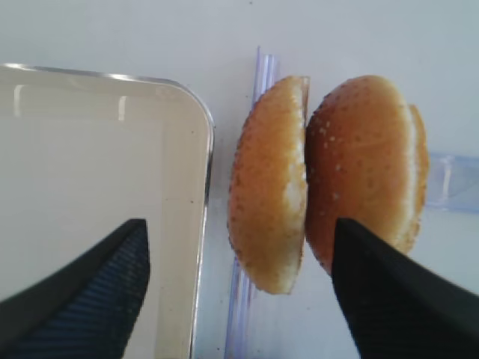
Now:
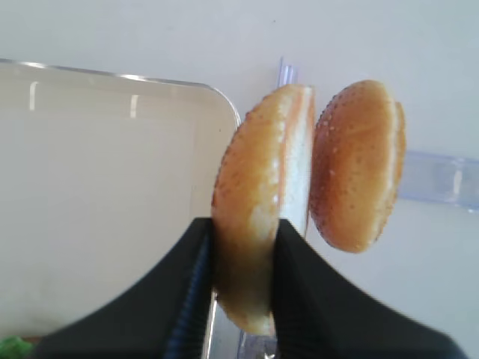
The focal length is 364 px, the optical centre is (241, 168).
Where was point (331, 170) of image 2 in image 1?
[334, 192]
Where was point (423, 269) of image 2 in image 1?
hidden
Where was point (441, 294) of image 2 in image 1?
hidden
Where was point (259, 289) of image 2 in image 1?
moved
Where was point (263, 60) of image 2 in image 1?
[238, 49]
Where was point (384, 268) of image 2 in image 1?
hidden
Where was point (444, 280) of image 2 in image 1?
hidden
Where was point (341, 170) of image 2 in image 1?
[347, 195]
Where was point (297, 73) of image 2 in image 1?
[280, 63]
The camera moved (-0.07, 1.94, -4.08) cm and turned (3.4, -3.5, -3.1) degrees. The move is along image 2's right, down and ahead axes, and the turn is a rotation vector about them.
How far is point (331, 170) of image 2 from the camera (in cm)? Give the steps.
Match in image 1: (334, 192)
Lens distortion: small
Corrected for the turn = (334, 192) rotated by (-3.4, 3.5, 3.1) degrees = (357, 220)
Disparity in y = 220 - 170 = 50 px
Pixels from centre = 220 - 168 = 52 px
Depth = (focal length × move down - pixels from centre × move ahead) / disparity = (364 × 1.94 - 52 × (-4.08)) / 50 = (706.16 - (-212.16)) / 50 = 918.32 / 50 = 18.4 cm
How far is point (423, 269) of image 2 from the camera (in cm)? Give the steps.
Match in image 1: hidden, so can't triangulate
Depth ≈ 26.4 cm
